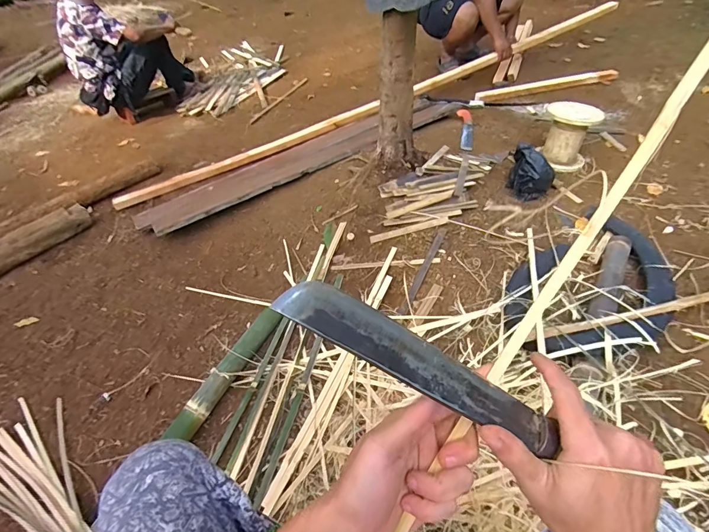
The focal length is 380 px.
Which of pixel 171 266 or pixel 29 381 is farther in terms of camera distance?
pixel 171 266

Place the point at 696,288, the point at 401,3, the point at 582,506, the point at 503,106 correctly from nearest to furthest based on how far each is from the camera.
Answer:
the point at 582,506 → the point at 401,3 → the point at 696,288 → the point at 503,106

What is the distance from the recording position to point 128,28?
194.7cm

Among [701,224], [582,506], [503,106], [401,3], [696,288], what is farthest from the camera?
[503,106]

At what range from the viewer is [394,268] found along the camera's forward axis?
1.145m

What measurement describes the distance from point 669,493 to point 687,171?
1.280 m

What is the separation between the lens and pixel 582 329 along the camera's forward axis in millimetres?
916

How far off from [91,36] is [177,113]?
52.5cm

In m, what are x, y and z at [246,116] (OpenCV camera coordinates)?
(-0.622, -0.861, 2.214)

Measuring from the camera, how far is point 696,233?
1.228 m

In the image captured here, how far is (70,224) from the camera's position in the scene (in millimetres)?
1563

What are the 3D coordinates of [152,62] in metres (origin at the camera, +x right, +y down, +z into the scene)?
(-1.132, -1.139, 2.153)

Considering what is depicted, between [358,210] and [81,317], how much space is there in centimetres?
95.5

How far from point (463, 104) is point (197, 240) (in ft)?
4.863

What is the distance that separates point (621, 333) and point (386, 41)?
0.974 metres

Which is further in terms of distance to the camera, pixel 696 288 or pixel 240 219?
pixel 240 219

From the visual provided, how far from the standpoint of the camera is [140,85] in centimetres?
214.3

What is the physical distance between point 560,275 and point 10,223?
201.4 cm

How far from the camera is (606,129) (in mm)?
1767

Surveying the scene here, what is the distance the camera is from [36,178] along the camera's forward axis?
2076mm

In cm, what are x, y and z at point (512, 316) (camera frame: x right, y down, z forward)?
(40.8, 12.9, 99.0)

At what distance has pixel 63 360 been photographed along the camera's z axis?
1.111 metres

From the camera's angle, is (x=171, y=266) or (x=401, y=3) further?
(x=171, y=266)
